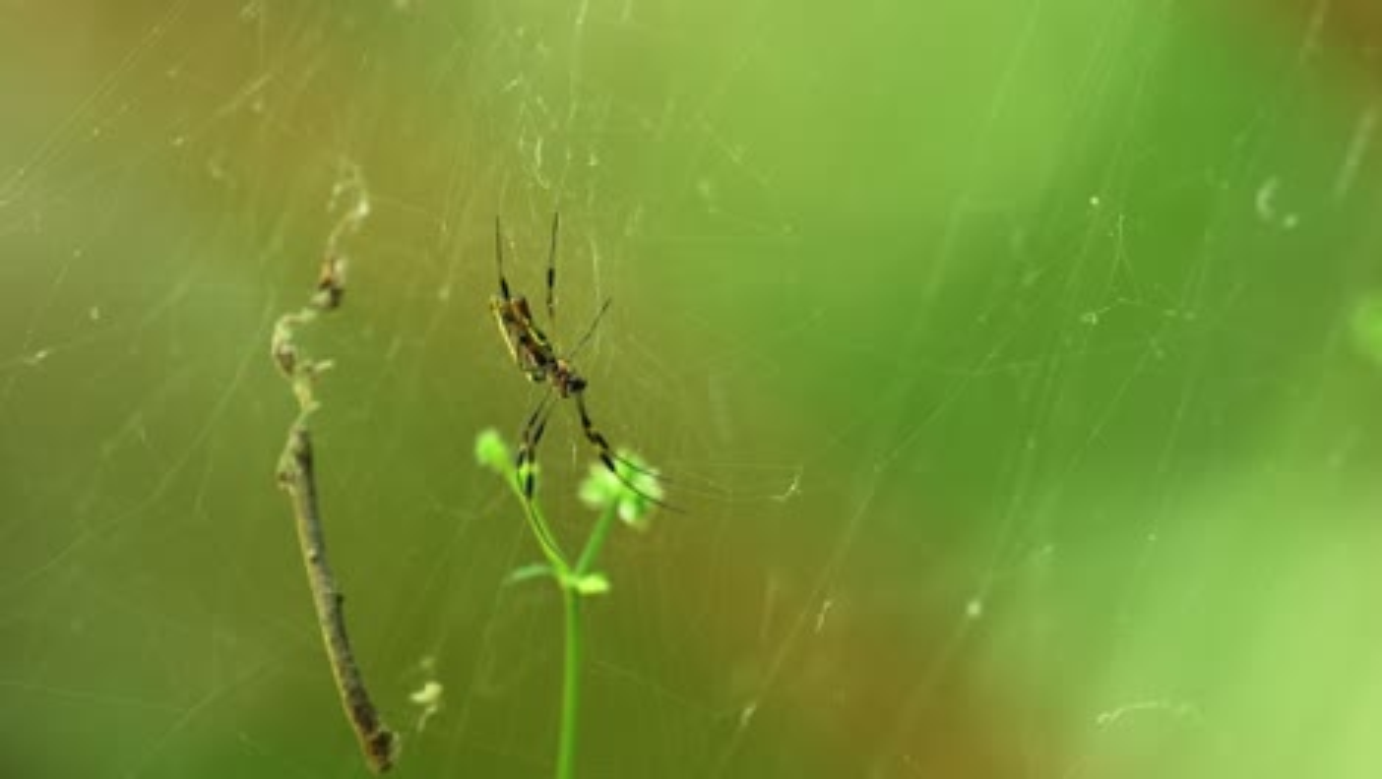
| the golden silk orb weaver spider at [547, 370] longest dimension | 0.075 m |
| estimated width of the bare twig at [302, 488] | 0.005 m |
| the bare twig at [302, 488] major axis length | 0.102 m |
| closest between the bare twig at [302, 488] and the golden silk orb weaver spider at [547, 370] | the bare twig |
